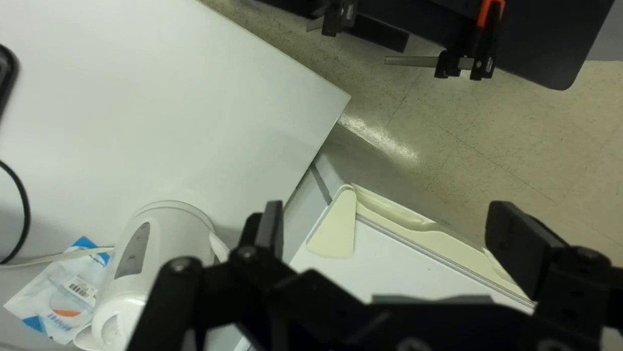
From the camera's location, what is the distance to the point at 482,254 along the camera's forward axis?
2.087ft

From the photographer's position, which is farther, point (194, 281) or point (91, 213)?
point (91, 213)

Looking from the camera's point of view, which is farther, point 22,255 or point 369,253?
point 22,255

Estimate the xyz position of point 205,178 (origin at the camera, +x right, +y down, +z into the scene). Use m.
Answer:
(-0.192, 0.006, 0.677)

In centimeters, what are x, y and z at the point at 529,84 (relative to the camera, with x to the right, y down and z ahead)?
(90.5, -37.6, 153.5)

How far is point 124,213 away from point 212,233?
0.166 metres

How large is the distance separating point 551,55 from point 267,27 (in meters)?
1.015

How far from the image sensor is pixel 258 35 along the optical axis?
1354 millimetres

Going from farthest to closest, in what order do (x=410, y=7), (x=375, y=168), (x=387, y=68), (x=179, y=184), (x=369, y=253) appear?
1. (x=387, y=68)
2. (x=375, y=168)
3. (x=179, y=184)
4. (x=369, y=253)
5. (x=410, y=7)

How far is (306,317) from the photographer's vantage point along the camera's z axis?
0.086 metres

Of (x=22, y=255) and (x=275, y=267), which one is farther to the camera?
(x=22, y=255)

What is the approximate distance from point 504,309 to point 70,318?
863 millimetres

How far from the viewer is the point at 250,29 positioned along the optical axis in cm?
134.6

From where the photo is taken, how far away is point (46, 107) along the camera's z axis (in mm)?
595

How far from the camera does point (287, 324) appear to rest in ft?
0.312

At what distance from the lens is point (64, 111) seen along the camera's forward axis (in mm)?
601

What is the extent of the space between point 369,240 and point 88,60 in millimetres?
519

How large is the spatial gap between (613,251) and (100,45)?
2.346 meters

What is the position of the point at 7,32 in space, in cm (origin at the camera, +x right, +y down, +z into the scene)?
(-44.2, -20.7, 54.6)

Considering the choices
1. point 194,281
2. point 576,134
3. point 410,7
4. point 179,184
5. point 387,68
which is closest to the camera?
point 194,281

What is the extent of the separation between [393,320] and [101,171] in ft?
2.239

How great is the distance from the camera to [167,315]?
0.088 m

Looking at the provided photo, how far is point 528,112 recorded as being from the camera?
5.159ft
